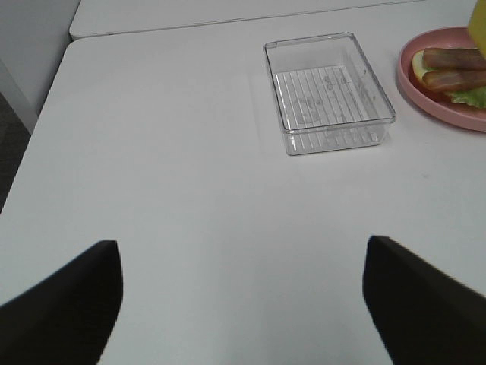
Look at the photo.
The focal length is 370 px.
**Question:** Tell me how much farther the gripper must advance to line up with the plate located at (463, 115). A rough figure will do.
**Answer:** 35 cm

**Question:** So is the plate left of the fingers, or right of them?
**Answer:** right

